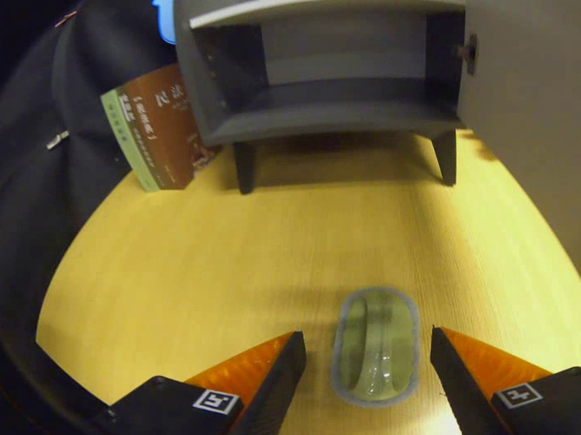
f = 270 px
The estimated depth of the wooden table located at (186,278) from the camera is 0.364m.
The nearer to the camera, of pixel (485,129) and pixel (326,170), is pixel (485,129).
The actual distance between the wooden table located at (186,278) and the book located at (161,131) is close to 0.309m.
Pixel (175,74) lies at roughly 0.422m from the camera.
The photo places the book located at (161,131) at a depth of 0.453m.
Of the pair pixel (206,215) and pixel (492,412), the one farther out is pixel (206,215).
